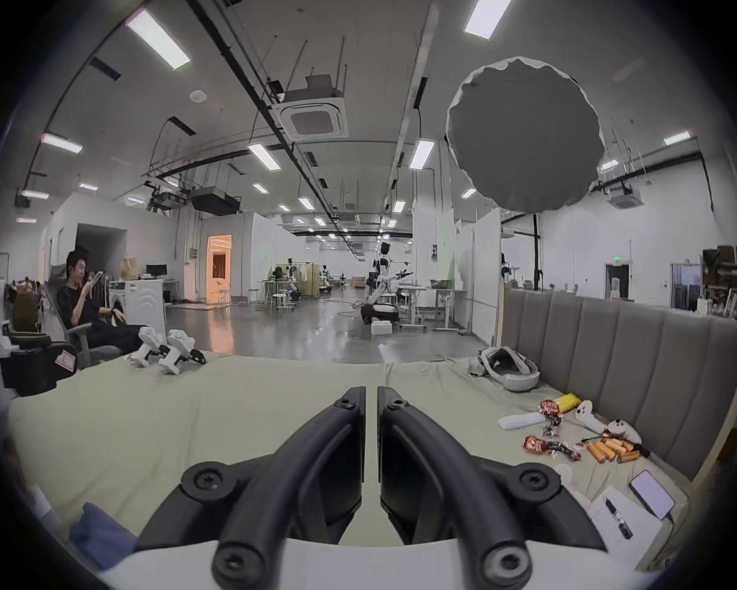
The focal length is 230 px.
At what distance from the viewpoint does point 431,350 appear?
8.959ft

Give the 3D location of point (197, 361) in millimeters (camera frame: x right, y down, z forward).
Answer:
(-789, 304, 818)

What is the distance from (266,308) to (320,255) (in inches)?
97.17

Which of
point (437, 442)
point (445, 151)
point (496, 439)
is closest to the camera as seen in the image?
point (437, 442)

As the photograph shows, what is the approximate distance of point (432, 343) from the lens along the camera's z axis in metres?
3.047

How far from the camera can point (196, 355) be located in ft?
2.655

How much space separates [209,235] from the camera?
20.636 feet

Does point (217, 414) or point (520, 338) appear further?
point (520, 338)

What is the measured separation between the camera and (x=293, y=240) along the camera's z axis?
7.192 metres

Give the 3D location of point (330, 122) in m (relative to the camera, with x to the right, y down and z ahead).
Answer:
(-0.595, -2.645, 2.773)

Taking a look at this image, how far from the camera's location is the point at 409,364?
990mm

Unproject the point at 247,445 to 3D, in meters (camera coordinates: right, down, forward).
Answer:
(-0.280, 0.347, 0.397)

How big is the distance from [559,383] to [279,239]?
311.42 inches

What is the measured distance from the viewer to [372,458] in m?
0.407

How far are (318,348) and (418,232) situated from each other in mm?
4405

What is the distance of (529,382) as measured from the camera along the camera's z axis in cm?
62.6

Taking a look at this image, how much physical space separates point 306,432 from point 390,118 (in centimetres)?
579.5

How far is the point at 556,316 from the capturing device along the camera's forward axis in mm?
639

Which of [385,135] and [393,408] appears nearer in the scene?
[393,408]

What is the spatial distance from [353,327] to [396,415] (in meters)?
3.987

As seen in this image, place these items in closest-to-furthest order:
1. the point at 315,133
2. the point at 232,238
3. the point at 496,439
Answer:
the point at 496,439, the point at 315,133, the point at 232,238

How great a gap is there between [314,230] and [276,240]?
135.4 centimetres

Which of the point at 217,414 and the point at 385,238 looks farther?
the point at 385,238
